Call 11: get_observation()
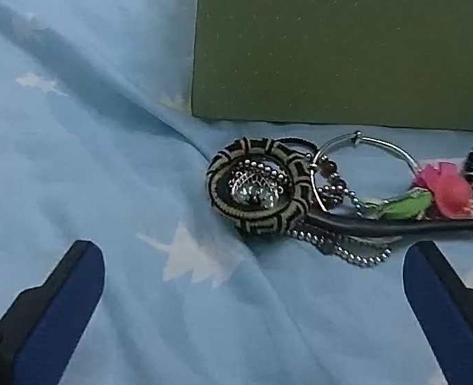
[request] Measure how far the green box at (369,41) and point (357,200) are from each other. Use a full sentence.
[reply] The direct distance between the green box at (369,41) and point (357,200) works out to 7.7 cm.
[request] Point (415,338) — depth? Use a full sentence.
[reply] Point (415,338) appears at a camera distance of 16.3 cm.
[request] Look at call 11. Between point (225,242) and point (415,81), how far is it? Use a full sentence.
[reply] As the crow flies, point (415,81) to point (225,242) is 13.0 cm.
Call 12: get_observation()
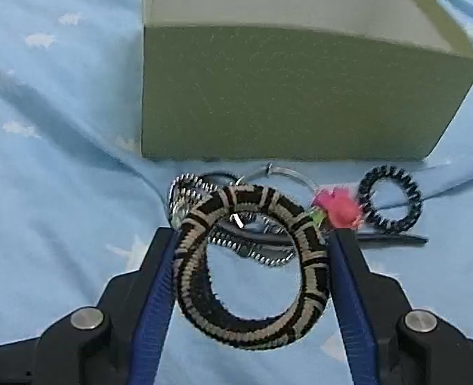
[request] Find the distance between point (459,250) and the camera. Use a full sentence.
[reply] From the lens, point (459,250) is about 27.8 cm away.
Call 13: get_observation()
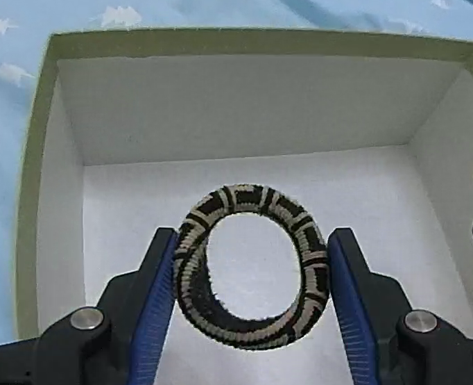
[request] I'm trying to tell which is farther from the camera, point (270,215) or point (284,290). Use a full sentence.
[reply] Of point (270,215) and point (284,290), the camera is farther from point (284,290).
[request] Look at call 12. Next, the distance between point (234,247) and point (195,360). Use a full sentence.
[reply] The distance of point (234,247) from point (195,360) is about 7.8 cm.
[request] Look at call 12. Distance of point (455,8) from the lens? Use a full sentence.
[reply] The depth at point (455,8) is 56.6 cm.
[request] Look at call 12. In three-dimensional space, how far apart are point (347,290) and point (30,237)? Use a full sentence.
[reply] Taking depth into account, point (347,290) and point (30,237) are 20.8 cm apart.
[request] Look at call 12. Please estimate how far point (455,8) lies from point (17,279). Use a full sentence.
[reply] The straight-line distance between point (455,8) and point (17,279) is 67.6 cm.
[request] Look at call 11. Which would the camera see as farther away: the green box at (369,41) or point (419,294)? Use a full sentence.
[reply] Depth comparison of the green box at (369,41) and point (419,294): the farther is the green box at (369,41).
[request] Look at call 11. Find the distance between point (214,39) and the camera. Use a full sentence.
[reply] The camera is separated from point (214,39) by 18.2 cm.
